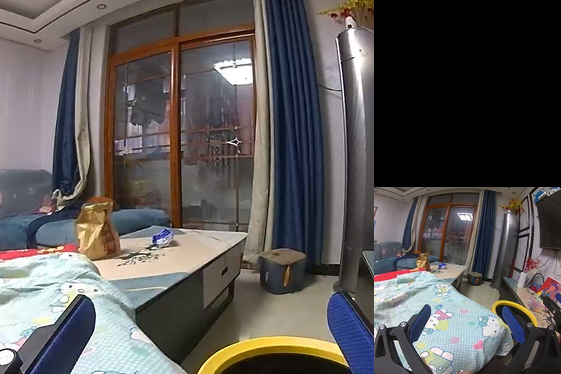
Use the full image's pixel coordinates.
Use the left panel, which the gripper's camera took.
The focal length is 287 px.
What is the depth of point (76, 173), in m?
2.665
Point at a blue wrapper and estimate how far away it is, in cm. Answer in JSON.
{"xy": [162, 237], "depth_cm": 140.8}
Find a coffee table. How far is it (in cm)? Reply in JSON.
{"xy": [207, 250], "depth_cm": 136.9}
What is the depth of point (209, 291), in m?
1.292
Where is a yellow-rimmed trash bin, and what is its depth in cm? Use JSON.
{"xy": [207, 370], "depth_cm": 32.5}
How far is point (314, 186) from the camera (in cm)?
196.6
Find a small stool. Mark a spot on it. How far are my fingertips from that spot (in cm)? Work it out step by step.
Where the fingertips would meet: at (209, 300), depth: about 12.9 cm
Small stool: at (281, 271), depth: about 177.4 cm
Ahead = object depth - fingertip depth = 177.4 - 12.9 = 164.5 cm
Right of the fingertips: about 47.7 cm
Down from the fingertips: about 28.6 cm
Straight-line distance = sqrt(ahead^2 + right^2 + down^2) = sqrt(164.5^2 + 47.7^2 + 28.6^2) = 173.6 cm
